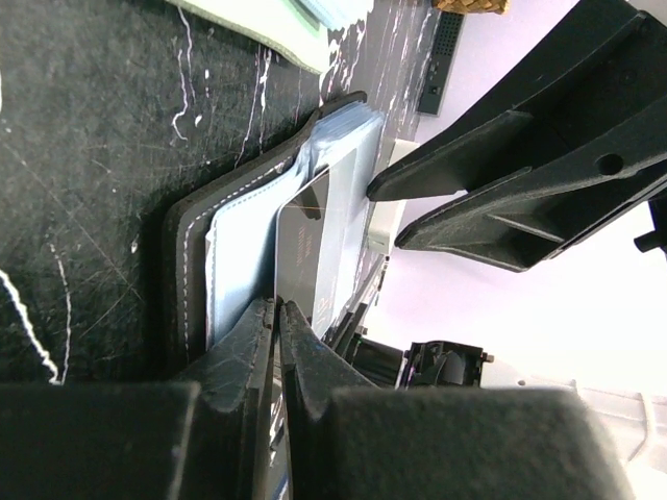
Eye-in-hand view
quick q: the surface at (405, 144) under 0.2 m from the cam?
no
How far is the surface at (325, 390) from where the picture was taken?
0.08 m
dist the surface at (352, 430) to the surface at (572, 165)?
0.18 m
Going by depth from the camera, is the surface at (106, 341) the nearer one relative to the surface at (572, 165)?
yes
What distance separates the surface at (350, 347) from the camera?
0.49 m
